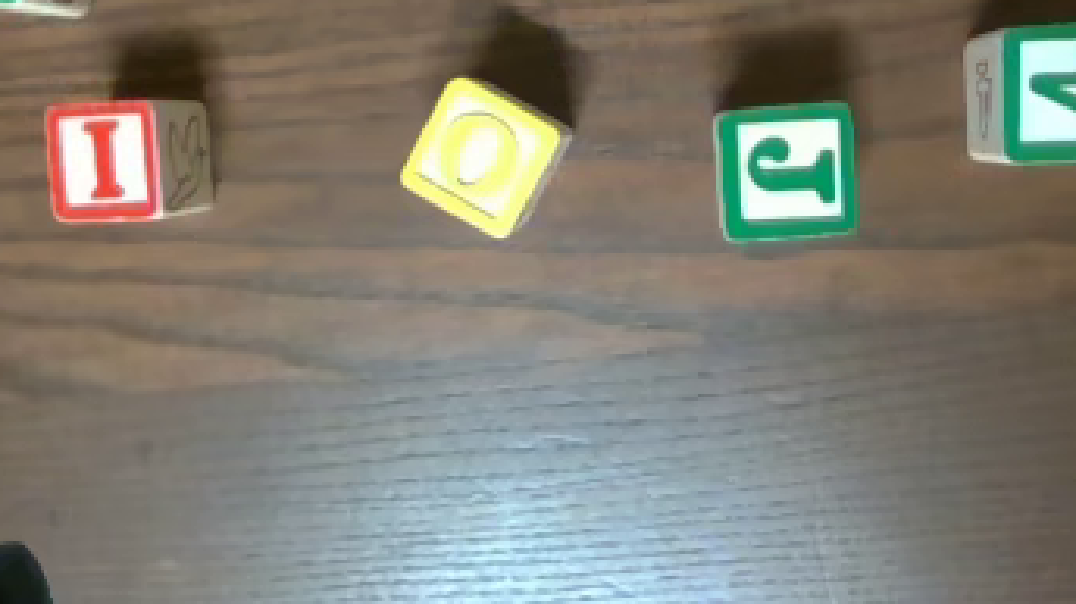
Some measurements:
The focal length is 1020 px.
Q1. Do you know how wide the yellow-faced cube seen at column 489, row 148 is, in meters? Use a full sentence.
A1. The breadth of the yellow-faced cube seen at column 489, row 148 is about 0.032 meters.

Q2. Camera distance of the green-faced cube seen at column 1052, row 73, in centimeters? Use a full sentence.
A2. From where the picture was taken, the green-faced cube seen at column 1052, row 73 is about 22.2 centimeters away.

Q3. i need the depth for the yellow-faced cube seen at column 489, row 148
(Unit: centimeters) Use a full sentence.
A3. The yellow-faced cube seen at column 489, row 148 appears at a camera distance of 24.0 centimeters.

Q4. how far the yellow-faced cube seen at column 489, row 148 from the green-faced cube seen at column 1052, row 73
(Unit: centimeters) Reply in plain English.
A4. Straight-line distance, the yellow-faced cube seen at column 489, row 148 to the green-faced cube seen at column 1052, row 73: 12.7 centimeters.

